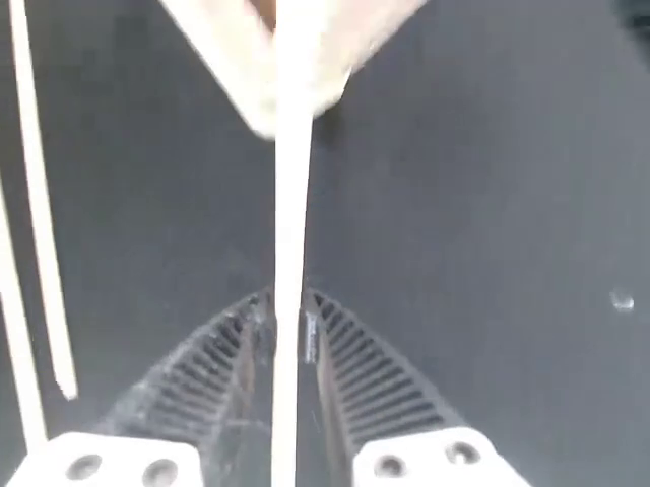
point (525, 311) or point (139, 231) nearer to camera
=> Point (139, 231).
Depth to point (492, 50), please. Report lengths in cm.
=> 32.2 cm.
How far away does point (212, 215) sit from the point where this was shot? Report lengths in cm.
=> 24.4 cm.
